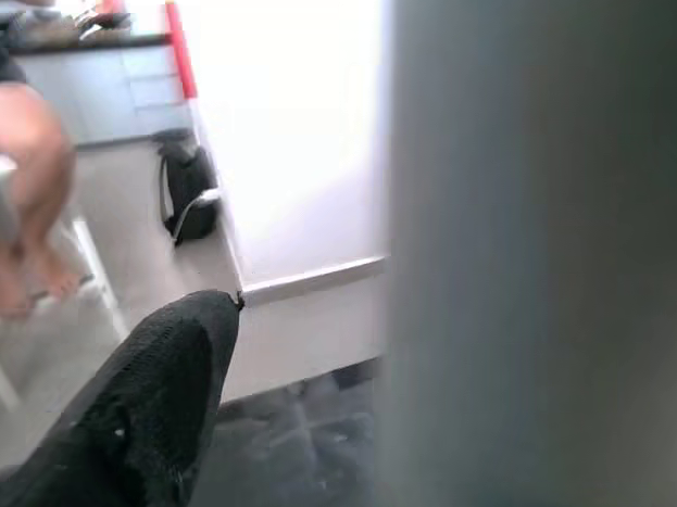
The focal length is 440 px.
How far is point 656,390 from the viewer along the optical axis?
4.98 inches

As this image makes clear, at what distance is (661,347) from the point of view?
124mm

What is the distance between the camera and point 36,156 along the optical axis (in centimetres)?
91.8

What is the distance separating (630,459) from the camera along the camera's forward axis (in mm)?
134

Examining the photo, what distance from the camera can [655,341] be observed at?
124 millimetres

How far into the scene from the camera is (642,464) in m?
0.13

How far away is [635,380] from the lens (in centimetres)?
12.8

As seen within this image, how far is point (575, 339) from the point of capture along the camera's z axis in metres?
0.14

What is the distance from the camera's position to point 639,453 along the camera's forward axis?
13.2cm
